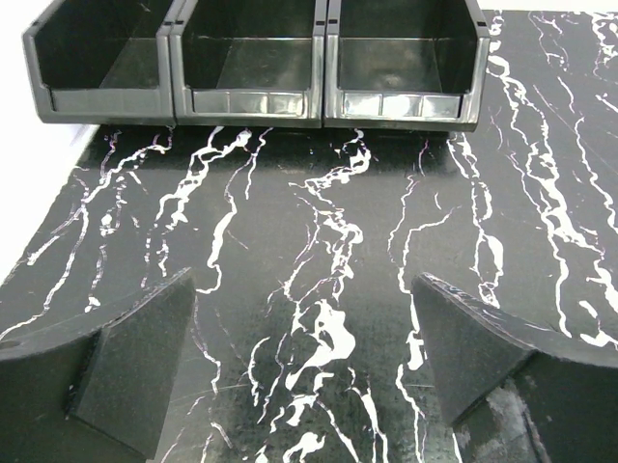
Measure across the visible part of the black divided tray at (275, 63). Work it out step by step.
Actual size ≈ 35.8 cm
Edges: (28, 65), (486, 65)
Apparent size = 486 − 28 = 458 px
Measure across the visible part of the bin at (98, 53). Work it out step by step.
Actual size ≈ 11.7 cm
Edges: (27, 62), (169, 62)
Apparent size = 169 − 27 = 142 px
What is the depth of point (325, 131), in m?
0.336
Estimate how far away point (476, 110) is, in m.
0.286
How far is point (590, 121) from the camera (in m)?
0.331
